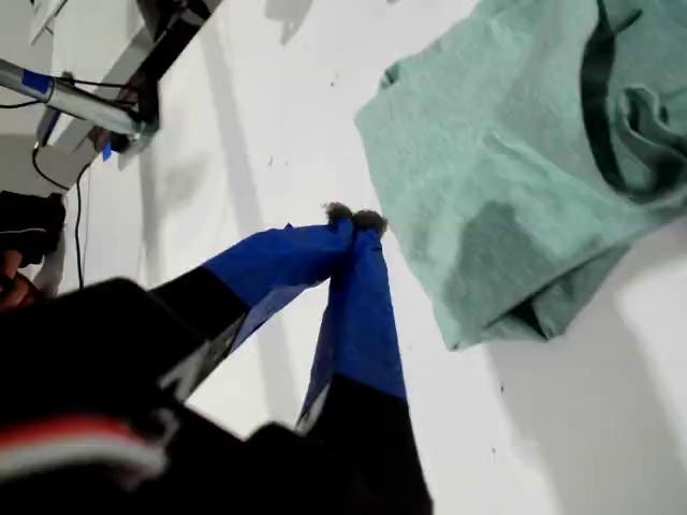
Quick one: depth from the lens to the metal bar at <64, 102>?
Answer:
53 centimetres
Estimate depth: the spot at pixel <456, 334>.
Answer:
27 centimetres
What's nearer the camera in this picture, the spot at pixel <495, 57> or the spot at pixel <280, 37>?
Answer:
the spot at pixel <495, 57>
